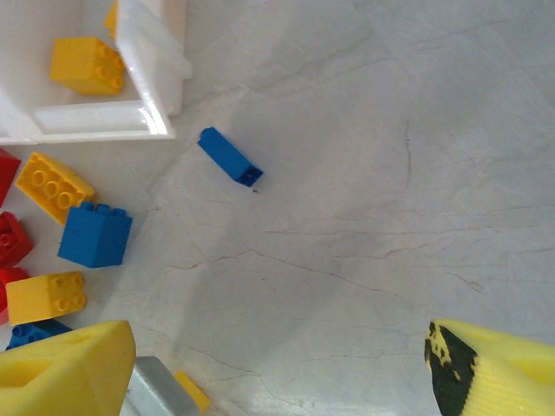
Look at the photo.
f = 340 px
Operator: Taking the yellow brick @ 47,296 as zero, is the gripper's sideways error toward the camera's right or left?
Robot: right
Operator: If a spotlight crossed the photo starting at the left edge, would it light the yellow brick @ 47,296 after or before lighting the centre?
Robot: before
